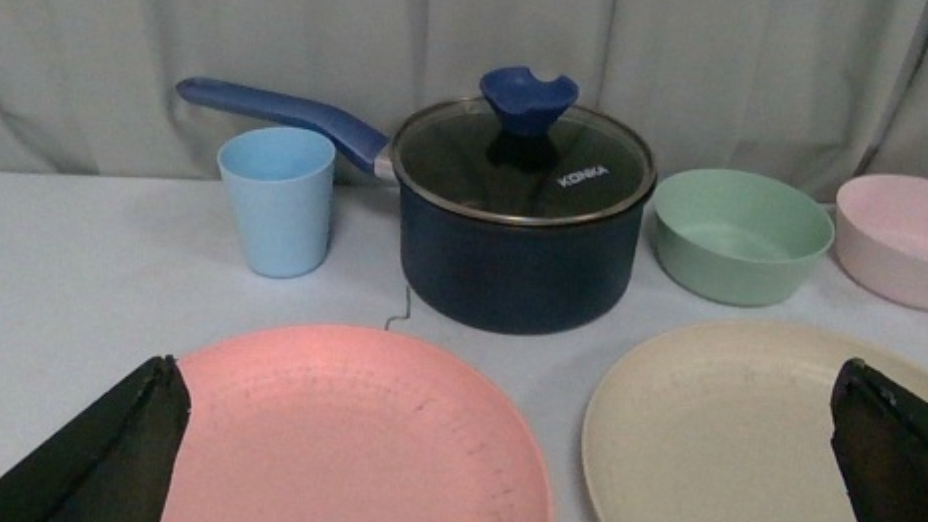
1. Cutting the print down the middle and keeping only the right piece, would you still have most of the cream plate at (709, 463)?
yes
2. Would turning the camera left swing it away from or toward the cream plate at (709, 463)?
away from
